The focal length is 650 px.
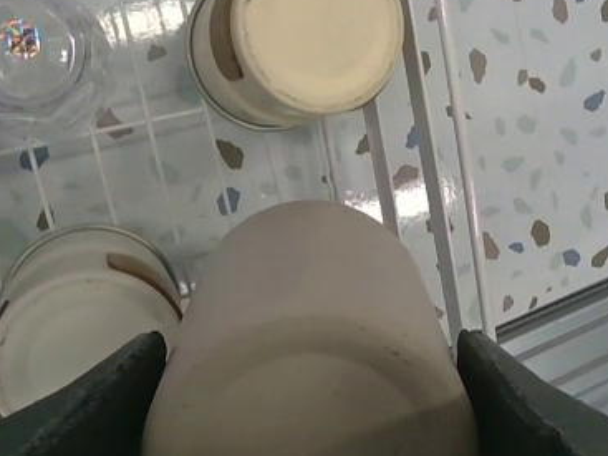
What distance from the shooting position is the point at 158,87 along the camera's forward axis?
0.342m

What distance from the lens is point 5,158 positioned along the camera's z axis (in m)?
0.326

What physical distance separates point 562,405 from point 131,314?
16.1 centimetres

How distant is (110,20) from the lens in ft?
1.090

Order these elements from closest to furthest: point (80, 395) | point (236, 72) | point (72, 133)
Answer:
point (80, 395) < point (236, 72) < point (72, 133)

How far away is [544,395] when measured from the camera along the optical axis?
0.098 metres

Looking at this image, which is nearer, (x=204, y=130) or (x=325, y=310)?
(x=325, y=310)

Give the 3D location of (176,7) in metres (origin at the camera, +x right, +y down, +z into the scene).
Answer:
(-0.066, -0.114, 0.340)

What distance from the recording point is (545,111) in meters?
0.412

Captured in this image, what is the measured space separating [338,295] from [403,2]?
0.189 meters

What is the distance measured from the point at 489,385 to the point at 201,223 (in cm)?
26.4

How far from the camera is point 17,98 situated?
8.60 inches

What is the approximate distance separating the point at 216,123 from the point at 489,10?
0.183 meters

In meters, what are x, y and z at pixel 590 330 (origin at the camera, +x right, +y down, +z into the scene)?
(0.203, 0.073, 0.442)

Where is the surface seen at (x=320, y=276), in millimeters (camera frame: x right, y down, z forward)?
(3, 9, 120)

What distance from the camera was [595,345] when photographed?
17.52 inches

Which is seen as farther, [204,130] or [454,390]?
[204,130]

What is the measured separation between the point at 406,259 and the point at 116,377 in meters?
0.074

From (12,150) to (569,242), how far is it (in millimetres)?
344

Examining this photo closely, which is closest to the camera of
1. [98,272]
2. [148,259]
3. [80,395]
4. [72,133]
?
[80,395]

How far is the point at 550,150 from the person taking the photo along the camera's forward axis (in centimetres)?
41.7

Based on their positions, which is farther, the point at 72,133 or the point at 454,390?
the point at 72,133

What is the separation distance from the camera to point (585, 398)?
0.448m
